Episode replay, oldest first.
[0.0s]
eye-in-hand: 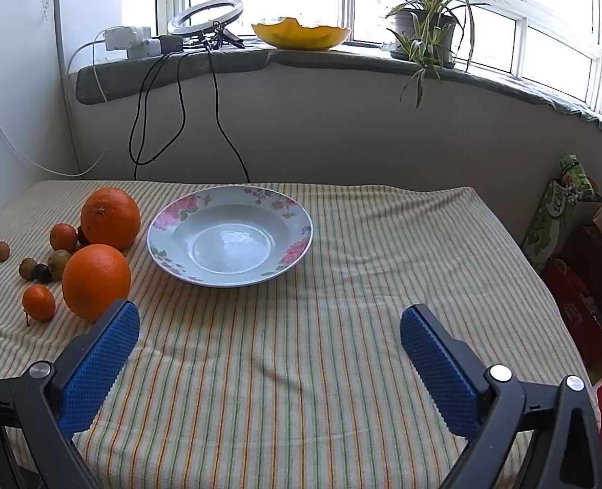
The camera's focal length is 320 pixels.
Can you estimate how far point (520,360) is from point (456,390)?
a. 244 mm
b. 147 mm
a.
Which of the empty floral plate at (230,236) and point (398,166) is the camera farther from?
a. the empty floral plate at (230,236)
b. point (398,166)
b.
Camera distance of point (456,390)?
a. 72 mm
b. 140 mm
a.
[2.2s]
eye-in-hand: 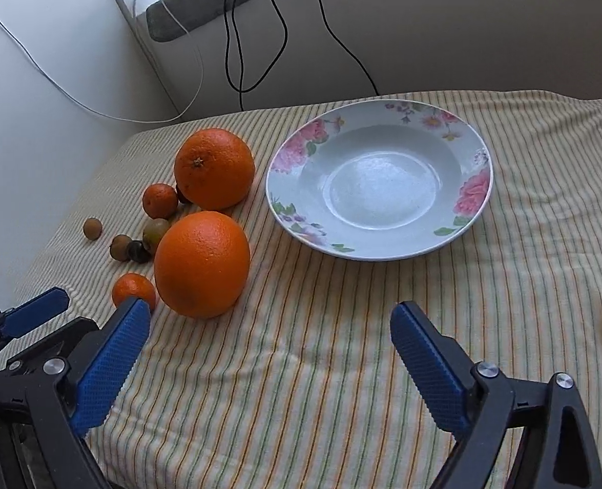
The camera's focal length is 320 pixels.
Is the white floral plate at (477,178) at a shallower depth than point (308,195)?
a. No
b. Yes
b.
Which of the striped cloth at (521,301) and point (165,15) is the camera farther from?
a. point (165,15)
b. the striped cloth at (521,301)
a.
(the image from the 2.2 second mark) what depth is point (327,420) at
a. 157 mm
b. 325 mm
a.
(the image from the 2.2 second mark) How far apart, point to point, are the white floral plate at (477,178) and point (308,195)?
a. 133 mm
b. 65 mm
a.
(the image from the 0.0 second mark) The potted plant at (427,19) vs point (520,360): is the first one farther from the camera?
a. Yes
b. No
a.
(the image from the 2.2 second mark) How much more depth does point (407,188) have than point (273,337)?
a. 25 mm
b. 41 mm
b.
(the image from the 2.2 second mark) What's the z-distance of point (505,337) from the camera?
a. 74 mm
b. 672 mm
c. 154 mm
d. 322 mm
c.
